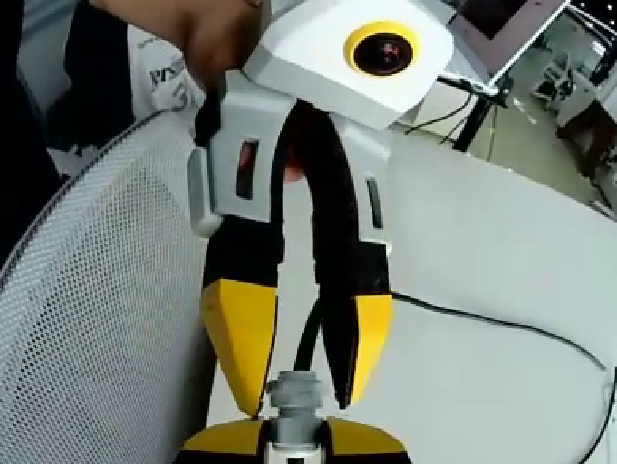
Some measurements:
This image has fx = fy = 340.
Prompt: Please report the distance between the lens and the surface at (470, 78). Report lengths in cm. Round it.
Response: That's 46 cm.

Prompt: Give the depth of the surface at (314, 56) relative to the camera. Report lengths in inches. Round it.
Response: 4 in or so.

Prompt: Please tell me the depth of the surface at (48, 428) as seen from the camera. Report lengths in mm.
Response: It's roughly 135 mm from the lens.

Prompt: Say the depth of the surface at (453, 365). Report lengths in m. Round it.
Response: 0.33 m, roughly.

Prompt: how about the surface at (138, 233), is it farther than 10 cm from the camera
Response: yes

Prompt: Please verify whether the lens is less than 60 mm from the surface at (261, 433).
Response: no

